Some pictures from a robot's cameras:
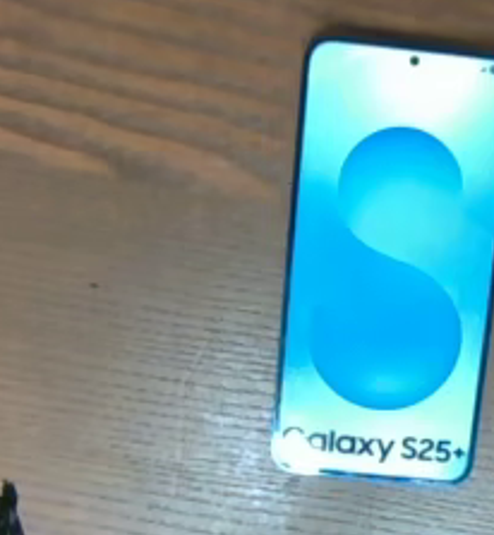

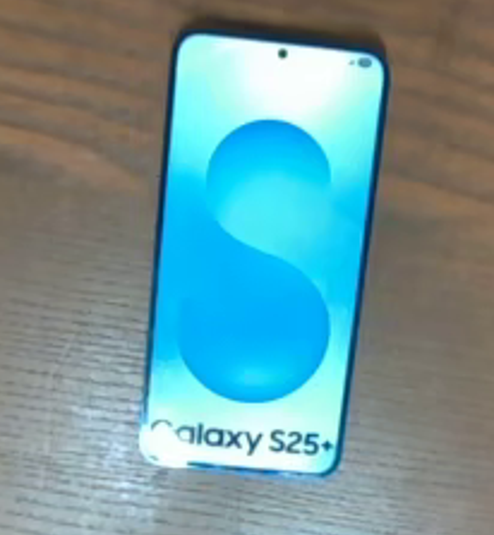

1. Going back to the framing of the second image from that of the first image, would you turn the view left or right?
right
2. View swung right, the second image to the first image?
no
